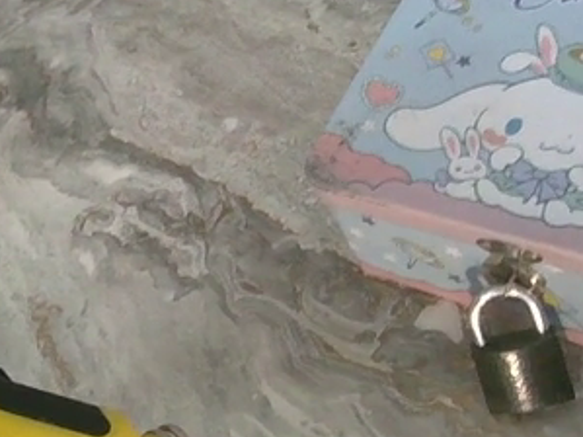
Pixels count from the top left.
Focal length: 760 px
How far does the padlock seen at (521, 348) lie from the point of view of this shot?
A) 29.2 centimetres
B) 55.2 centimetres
A) 29.2 centimetres
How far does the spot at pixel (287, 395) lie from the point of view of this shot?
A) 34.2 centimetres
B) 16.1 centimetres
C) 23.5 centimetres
A) 34.2 centimetres
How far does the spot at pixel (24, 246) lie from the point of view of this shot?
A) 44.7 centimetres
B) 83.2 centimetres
A) 44.7 centimetres
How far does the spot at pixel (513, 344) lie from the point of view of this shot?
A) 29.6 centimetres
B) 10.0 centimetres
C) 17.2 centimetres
A) 29.6 centimetres
